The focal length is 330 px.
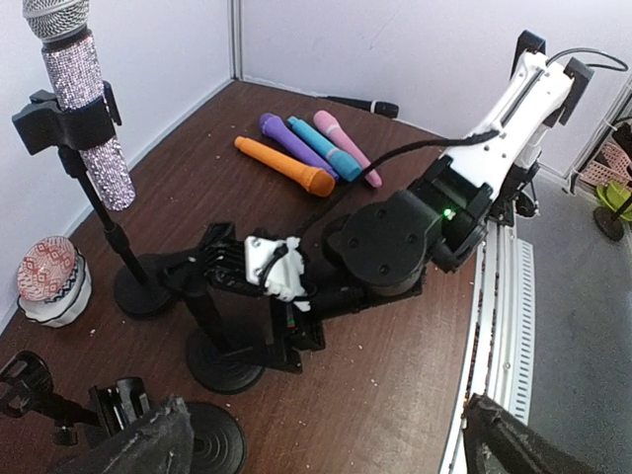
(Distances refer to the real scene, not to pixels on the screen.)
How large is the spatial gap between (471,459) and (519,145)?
0.901ft

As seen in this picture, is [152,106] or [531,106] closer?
[531,106]

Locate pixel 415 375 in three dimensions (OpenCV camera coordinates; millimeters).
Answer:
(125, 179, 429)

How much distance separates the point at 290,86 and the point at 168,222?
1.920 ft

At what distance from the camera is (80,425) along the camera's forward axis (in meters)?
0.323

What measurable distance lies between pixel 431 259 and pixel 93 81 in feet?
1.005

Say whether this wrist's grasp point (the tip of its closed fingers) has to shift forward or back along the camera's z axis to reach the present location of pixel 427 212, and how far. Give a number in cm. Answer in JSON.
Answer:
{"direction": "forward", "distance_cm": 11.9}

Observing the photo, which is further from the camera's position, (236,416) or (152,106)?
(152,106)

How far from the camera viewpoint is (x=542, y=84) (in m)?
0.253

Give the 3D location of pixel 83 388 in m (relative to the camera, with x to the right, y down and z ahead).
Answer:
(-0.340, 0.199, 0.355)

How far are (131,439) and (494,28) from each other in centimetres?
86.3

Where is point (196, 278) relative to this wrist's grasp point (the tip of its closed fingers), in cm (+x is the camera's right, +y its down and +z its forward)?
(-10.1, -2.8, 15.1)

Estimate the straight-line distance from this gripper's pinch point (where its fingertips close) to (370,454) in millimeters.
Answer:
344

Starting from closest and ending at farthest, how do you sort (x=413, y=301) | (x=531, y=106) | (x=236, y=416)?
(x=531, y=106) → (x=236, y=416) → (x=413, y=301)

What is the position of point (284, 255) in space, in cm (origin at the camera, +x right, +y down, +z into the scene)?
(-3.1, 0.6, 26.0)

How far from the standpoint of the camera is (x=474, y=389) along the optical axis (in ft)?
1.377

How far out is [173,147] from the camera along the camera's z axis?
2.145 feet

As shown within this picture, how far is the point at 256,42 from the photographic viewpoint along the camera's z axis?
81.5 centimetres

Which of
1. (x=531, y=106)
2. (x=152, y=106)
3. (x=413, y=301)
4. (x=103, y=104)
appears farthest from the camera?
(x=152, y=106)

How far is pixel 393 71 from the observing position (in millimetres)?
761

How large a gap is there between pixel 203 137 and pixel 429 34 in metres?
0.577

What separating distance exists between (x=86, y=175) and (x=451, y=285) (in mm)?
531

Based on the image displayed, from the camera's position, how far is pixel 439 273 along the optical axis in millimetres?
532

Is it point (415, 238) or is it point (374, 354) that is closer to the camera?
point (415, 238)

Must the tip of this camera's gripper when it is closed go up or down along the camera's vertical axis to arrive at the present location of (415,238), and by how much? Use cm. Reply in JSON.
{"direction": "up", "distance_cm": 5.9}

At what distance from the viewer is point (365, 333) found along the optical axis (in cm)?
46.0

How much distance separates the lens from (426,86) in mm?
758
